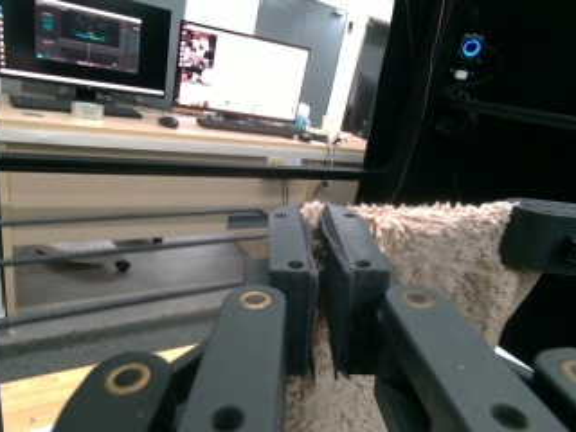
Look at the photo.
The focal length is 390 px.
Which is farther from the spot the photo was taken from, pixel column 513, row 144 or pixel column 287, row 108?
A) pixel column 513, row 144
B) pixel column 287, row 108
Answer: B
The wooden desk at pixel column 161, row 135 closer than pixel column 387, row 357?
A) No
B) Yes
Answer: A
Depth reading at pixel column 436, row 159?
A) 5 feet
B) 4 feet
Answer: A
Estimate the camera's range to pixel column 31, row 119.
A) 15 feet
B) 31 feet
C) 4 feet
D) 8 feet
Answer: C
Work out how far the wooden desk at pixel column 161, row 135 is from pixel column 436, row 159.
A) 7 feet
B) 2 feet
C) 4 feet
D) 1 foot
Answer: C
